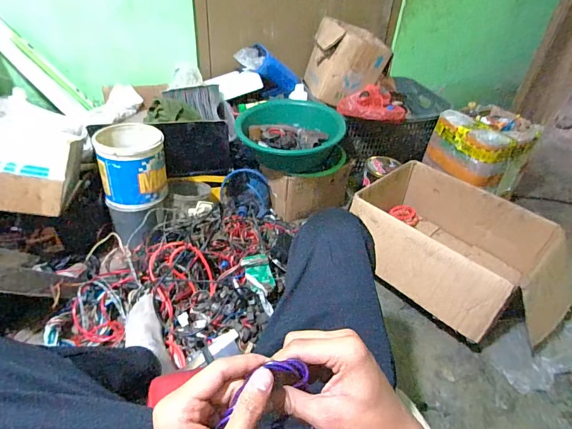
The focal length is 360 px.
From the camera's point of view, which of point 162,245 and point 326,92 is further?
point 326,92

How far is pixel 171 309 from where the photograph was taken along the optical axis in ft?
2.935

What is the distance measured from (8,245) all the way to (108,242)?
238 millimetres

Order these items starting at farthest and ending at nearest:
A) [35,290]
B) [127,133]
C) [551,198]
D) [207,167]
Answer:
[551,198] → [207,167] → [127,133] → [35,290]

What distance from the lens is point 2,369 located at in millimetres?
445

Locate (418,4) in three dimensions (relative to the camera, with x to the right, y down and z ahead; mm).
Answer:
(577, -915, 1507)

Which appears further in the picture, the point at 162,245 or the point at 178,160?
the point at 178,160

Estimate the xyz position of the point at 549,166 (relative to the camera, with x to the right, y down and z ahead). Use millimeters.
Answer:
(1295, -237, 1725)

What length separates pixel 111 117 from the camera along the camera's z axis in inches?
48.20

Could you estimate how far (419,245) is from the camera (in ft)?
3.124

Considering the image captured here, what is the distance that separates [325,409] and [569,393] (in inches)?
35.45

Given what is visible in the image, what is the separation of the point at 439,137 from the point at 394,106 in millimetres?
204

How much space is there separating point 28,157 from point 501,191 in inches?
60.43

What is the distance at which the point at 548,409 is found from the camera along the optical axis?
81.6cm

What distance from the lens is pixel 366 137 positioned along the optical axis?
52.61 inches

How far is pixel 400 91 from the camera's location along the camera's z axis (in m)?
1.578

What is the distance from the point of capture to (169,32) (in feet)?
4.127

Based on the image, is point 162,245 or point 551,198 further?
point 551,198

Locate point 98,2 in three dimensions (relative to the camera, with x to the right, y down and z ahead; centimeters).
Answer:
(-63.0, -71.5, 117.7)

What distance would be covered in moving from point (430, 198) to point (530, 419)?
68.8 centimetres

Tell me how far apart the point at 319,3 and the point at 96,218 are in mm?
1146

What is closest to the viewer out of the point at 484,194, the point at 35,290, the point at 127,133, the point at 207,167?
the point at 35,290

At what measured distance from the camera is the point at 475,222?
1.181m
